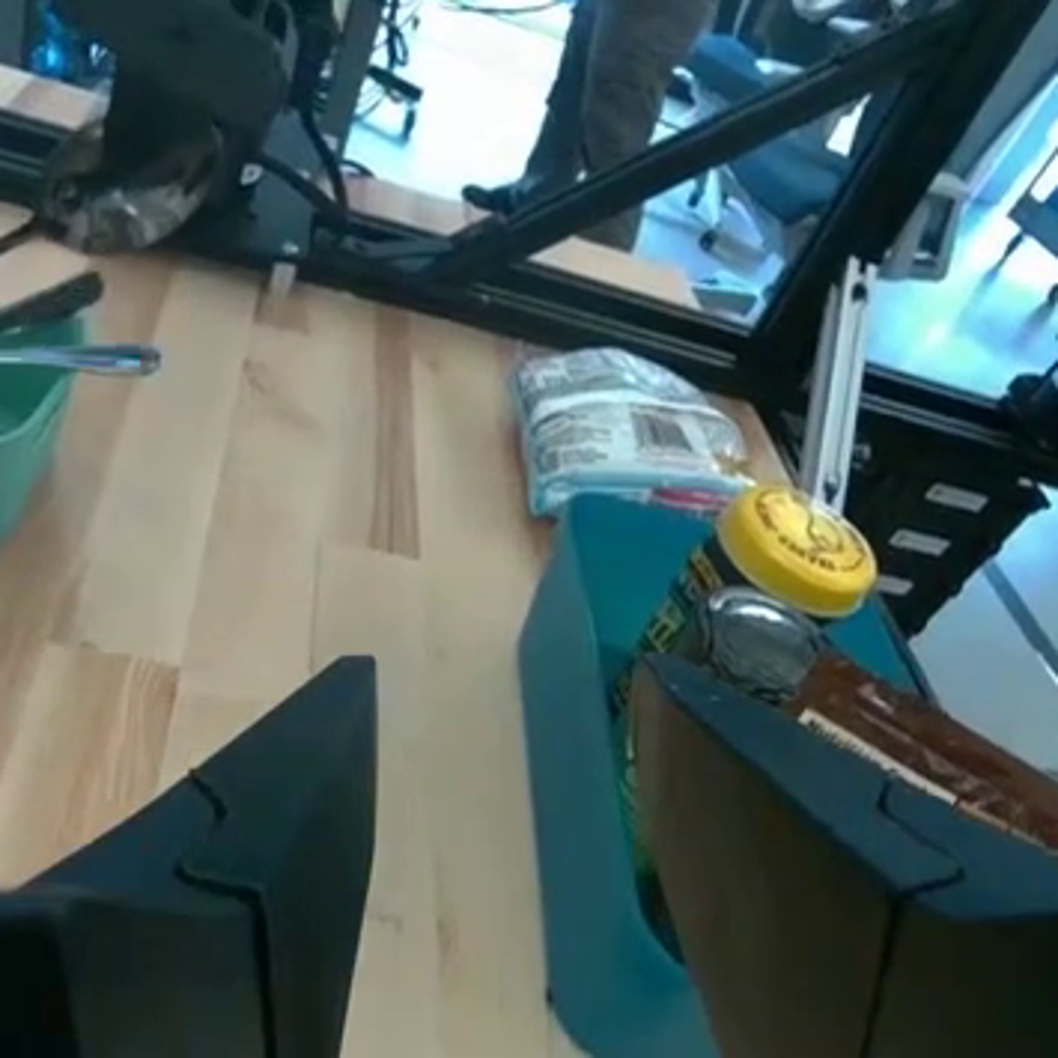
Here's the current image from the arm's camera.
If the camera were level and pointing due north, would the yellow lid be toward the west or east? East.
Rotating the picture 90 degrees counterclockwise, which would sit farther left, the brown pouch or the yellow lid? The yellow lid.
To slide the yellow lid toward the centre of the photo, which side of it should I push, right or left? Right.
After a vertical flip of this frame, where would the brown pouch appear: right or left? Right.
